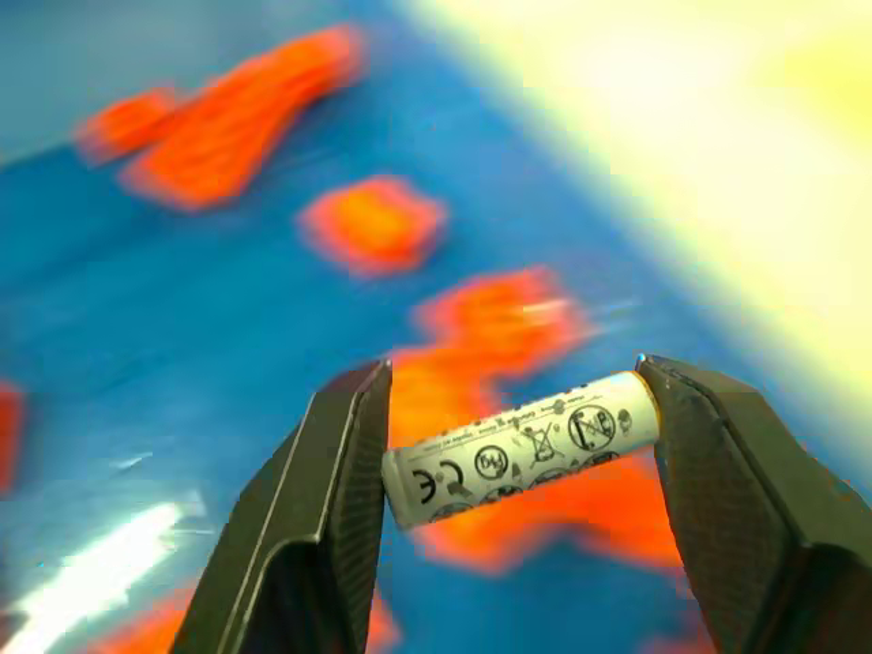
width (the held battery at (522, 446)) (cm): 1.3
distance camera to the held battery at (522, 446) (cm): 8.8
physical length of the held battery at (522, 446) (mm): 47
